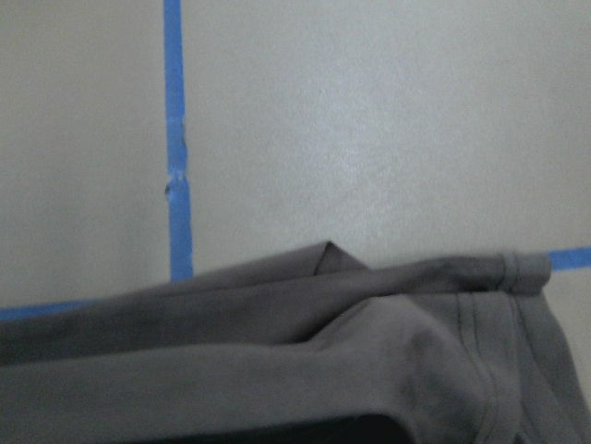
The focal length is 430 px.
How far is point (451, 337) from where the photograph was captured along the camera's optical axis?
0.184 m

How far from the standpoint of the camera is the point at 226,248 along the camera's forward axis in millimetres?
194

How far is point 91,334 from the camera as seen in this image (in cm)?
17.4

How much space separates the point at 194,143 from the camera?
216 millimetres

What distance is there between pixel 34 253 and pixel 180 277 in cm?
6.5

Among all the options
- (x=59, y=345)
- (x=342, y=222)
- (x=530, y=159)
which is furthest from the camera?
(x=530, y=159)

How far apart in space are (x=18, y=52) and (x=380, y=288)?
228 mm

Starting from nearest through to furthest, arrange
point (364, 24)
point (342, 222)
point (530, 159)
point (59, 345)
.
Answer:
point (59, 345)
point (342, 222)
point (530, 159)
point (364, 24)

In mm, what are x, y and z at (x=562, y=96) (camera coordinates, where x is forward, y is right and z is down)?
(251, 157, -73)

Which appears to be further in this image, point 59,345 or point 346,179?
point 346,179

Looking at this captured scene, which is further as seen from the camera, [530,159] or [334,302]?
[530,159]

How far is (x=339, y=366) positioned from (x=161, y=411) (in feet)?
0.233

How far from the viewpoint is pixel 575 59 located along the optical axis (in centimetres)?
26.5

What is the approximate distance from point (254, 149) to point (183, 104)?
4.6 cm

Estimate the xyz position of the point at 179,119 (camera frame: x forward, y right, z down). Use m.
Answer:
(0.221, -0.061, -0.052)

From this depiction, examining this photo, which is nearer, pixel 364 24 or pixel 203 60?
pixel 203 60

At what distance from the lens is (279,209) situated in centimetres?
20.5

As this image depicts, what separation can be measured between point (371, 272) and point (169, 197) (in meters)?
0.101

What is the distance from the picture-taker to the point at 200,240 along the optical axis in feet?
0.639

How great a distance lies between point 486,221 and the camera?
0.694 ft

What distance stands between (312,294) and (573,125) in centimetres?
18.3

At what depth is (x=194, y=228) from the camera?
7.76 inches

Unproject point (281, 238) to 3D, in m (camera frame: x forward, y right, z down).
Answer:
(0.198, -0.007, 0.008)
